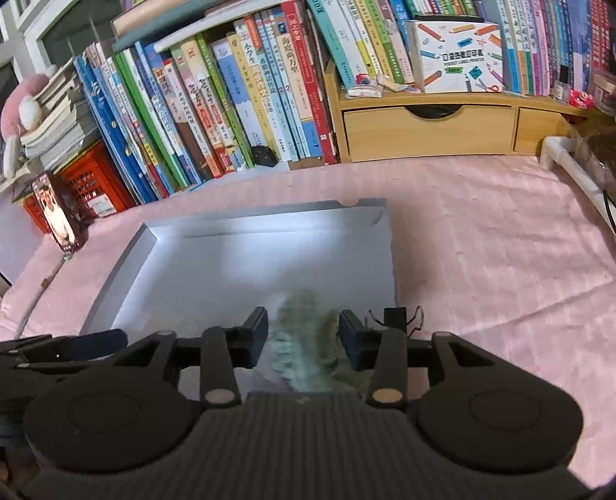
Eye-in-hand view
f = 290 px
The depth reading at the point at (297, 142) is 410 mm.
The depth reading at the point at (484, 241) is 235 mm.
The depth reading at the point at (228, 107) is 373 mm.
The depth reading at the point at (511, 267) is 208 mm.
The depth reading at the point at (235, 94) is 375 mm.
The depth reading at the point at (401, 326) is 172 mm.
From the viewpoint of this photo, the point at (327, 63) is 316 mm away.
